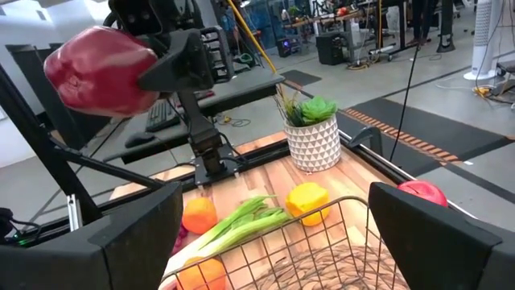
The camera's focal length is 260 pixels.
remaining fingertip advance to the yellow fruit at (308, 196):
12.9 in.
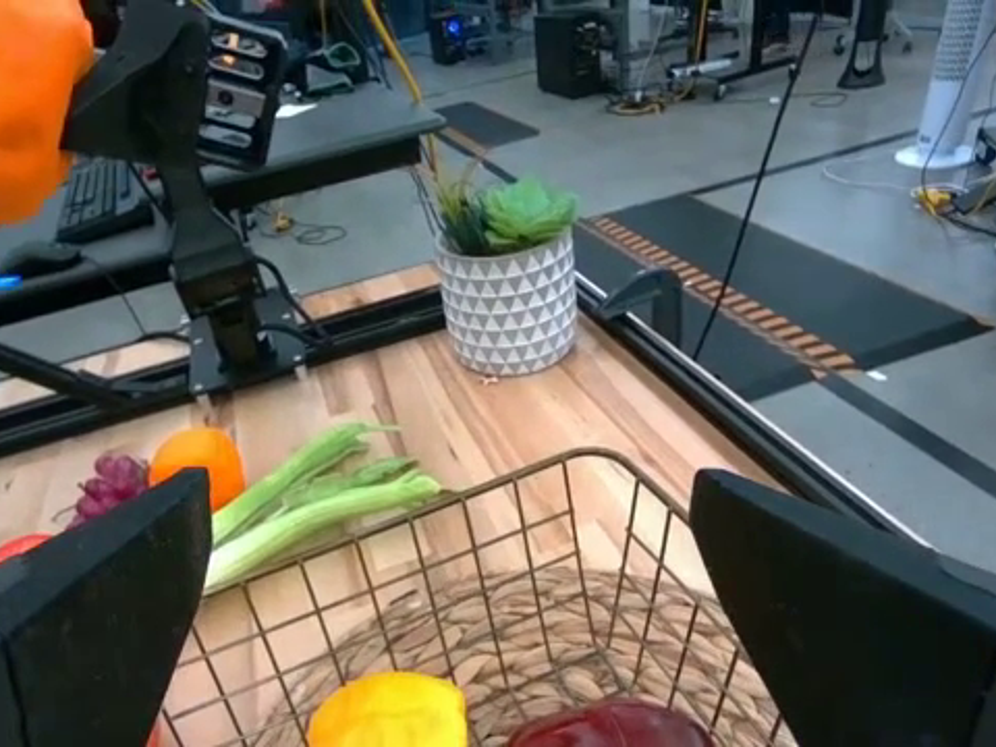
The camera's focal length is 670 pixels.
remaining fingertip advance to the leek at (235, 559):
11.9 in.
